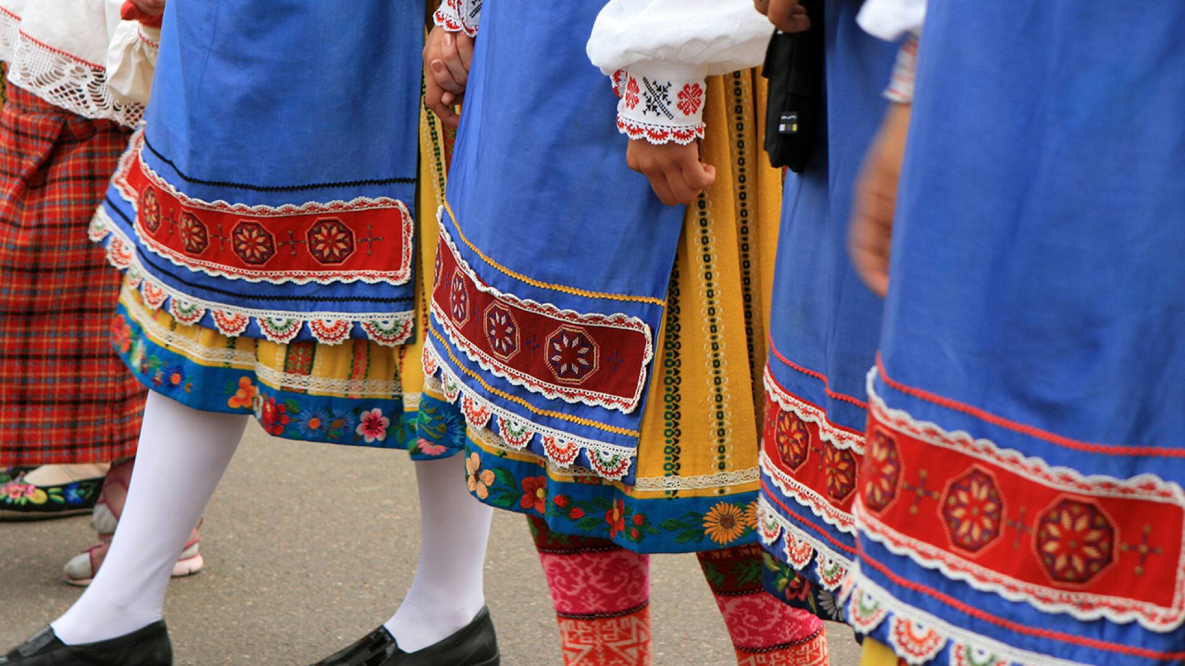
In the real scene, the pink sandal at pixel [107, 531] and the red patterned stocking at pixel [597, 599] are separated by 1.05 metres, point to point.
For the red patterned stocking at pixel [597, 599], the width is 0.11 metres.
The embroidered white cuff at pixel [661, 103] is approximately 0.09 metres in width.
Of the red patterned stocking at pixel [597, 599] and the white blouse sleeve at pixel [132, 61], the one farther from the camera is the white blouse sleeve.
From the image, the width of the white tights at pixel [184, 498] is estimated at 0.28 metres.
